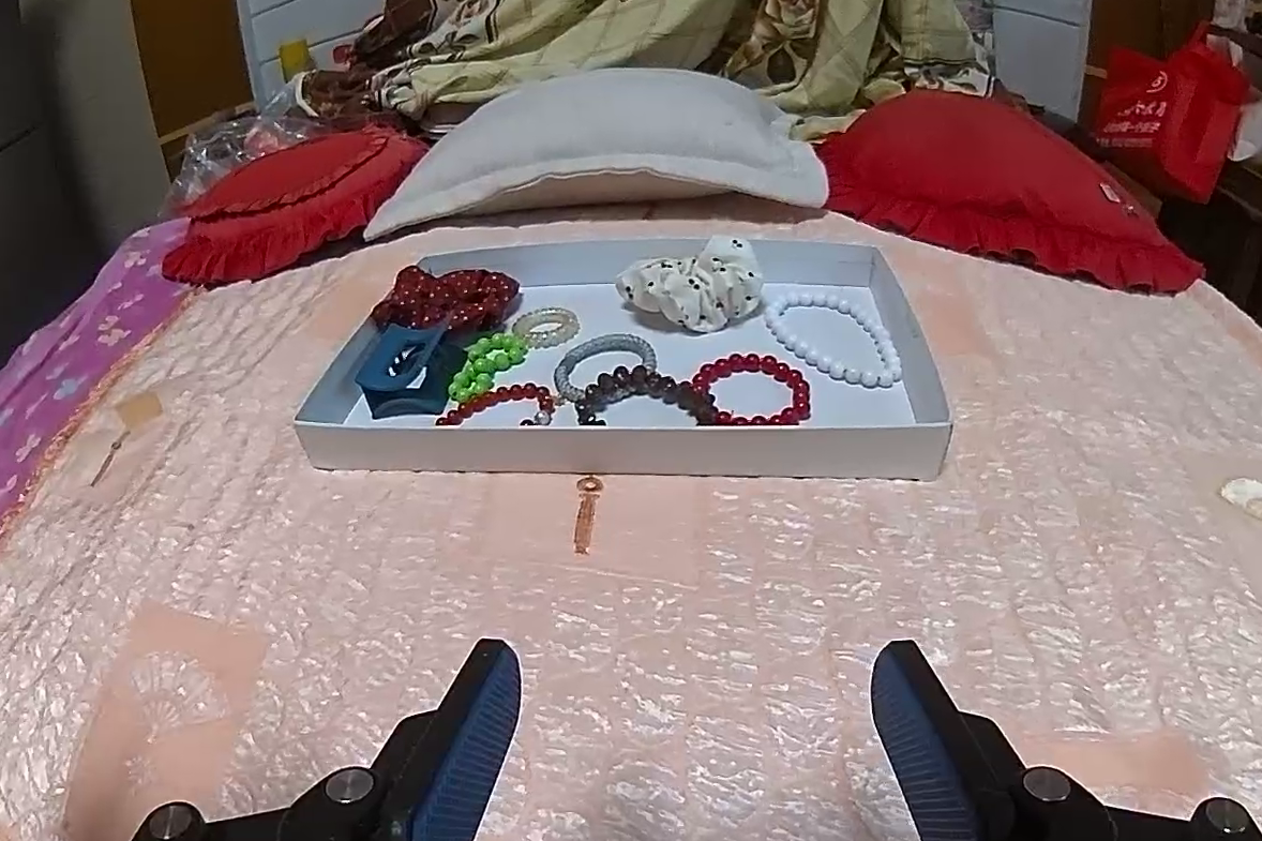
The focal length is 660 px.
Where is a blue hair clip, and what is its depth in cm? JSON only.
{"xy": [402, 370], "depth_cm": 36.1}
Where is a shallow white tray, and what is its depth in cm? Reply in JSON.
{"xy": [627, 459], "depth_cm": 31.1}
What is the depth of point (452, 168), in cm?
54.1
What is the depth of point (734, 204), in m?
0.572
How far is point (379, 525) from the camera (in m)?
0.295
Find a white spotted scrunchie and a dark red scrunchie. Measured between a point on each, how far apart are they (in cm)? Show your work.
White spotted scrunchie: at (691, 287), depth ≈ 38.5 cm
Dark red scrunchie: at (450, 293), depth ≈ 41.3 cm
Offset across the image ≈ 16.2 cm
Depth offset = 41.3 − 38.5 = 2.8 cm
Total distance = √(offset across the image² + depth offset²) = √(16.2² + 2.8²) = 16.4 cm
